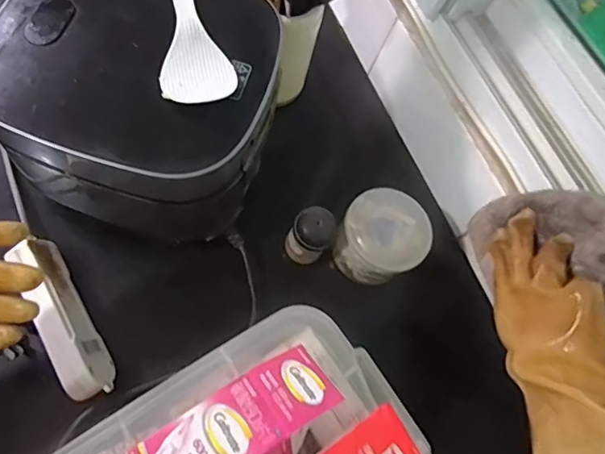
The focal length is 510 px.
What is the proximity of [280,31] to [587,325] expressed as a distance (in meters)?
0.360

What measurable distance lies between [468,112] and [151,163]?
0.356 meters

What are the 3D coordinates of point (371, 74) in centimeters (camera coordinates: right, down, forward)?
(9.6, -22.1, 73.0)

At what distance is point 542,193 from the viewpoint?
525mm

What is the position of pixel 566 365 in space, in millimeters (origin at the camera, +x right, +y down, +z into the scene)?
(208, 106, 470)

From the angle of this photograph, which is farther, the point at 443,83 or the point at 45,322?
the point at 443,83

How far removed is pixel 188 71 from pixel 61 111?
0.117m

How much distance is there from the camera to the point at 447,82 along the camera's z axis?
1.940 ft

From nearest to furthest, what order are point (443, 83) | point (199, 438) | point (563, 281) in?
point (199, 438)
point (563, 281)
point (443, 83)

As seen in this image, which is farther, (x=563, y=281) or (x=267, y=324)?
(x=563, y=281)

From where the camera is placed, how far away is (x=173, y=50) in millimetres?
433

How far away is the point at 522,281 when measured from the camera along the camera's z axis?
0.501m

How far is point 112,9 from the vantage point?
448mm

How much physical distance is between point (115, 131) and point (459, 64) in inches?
15.27

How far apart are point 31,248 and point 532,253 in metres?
0.494

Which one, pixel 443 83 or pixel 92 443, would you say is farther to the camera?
pixel 443 83

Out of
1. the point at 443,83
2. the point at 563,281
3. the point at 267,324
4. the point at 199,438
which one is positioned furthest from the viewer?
the point at 443,83

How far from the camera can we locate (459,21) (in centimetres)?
59.4

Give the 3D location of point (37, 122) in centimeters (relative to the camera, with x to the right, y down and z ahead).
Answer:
(-23.0, -9.0, 40.6)

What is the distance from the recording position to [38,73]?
1.384ft

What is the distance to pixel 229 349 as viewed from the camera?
40.9 cm

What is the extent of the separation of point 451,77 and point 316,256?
254mm

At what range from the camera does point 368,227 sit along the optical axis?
55.3 cm
